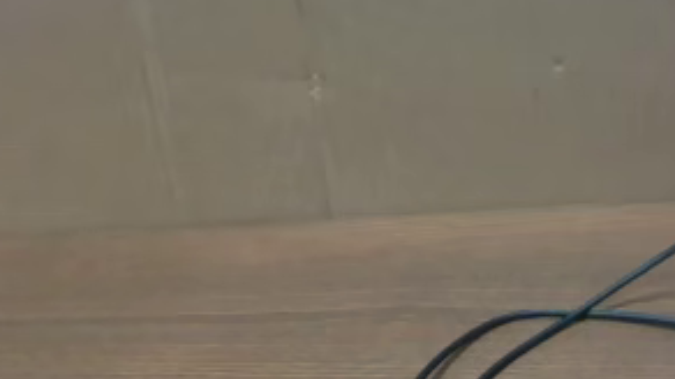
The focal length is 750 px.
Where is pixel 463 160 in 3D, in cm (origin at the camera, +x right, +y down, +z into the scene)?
(9.9, -2.2, 60.0)

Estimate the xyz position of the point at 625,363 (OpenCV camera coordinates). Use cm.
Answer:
(15.6, 9.5, 40.4)

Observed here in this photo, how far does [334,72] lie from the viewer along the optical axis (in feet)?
1.958

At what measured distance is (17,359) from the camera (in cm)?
50.4

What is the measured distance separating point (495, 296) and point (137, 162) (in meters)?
0.352

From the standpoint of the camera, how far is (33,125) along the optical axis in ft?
2.243

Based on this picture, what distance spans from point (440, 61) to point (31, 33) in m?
0.349

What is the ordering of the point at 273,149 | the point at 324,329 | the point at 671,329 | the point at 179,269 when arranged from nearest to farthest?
the point at 671,329, the point at 324,329, the point at 179,269, the point at 273,149

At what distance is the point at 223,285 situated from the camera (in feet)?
1.834

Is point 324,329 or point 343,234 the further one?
point 343,234

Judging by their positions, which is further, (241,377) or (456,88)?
(456,88)

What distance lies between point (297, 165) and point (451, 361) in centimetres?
26.0

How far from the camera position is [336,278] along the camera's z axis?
1.785 feet

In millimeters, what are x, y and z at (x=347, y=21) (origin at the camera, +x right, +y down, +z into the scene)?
(7, -126, 579)

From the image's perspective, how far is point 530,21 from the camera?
548 mm

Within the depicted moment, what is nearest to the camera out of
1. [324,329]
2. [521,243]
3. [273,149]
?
[324,329]

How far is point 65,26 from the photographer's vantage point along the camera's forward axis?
2.085 ft

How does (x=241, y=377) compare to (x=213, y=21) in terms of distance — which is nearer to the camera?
(x=241, y=377)

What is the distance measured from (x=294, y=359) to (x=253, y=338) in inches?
1.66

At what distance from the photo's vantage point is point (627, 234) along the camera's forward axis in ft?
1.759

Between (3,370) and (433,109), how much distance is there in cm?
36.4

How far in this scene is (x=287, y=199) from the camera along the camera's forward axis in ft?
2.142

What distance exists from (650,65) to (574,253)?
14.3cm
